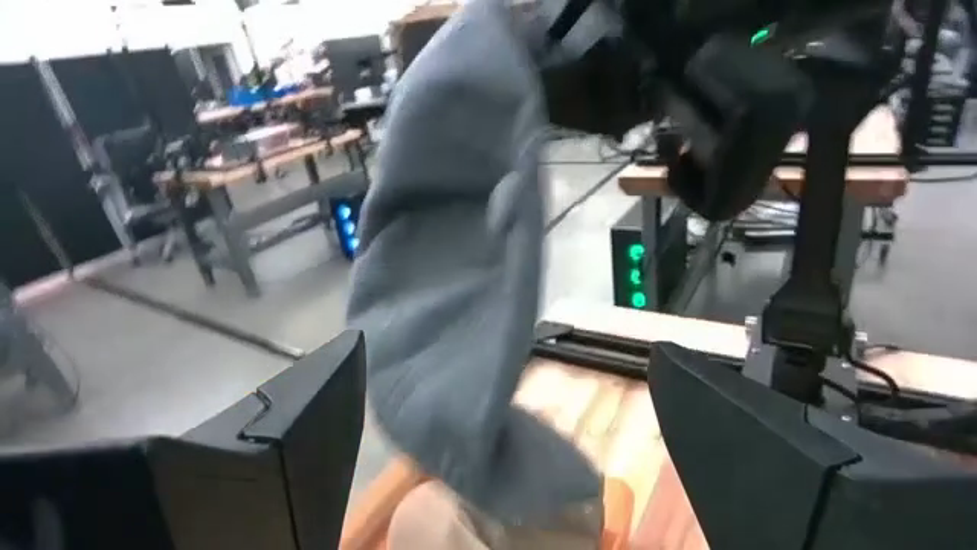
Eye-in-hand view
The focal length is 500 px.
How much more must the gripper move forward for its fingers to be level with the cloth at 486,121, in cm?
11.1 cm

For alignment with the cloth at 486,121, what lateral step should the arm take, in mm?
left 13 mm

